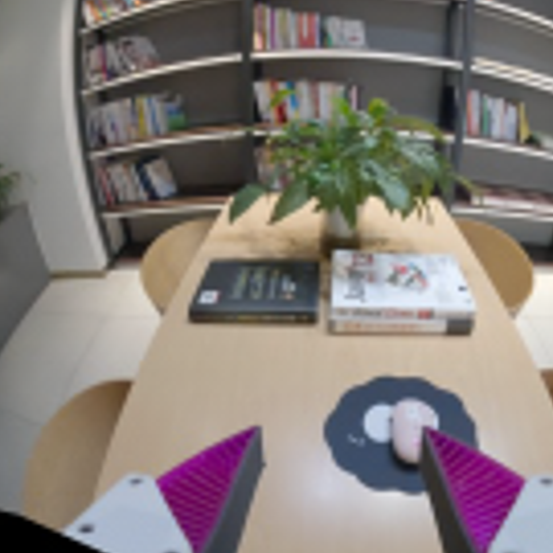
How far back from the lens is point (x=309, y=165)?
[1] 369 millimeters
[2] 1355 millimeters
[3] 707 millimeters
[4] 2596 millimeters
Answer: 3
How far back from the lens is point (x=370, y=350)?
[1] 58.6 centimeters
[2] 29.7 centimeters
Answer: 1
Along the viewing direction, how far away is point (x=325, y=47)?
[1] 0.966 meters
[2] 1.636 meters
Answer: 2
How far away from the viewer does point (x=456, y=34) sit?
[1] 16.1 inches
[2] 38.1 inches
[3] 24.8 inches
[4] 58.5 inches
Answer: 4
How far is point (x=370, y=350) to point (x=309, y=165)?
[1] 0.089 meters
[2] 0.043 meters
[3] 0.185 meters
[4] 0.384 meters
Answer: 4
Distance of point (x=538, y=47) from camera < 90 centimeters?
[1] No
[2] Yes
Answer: 1
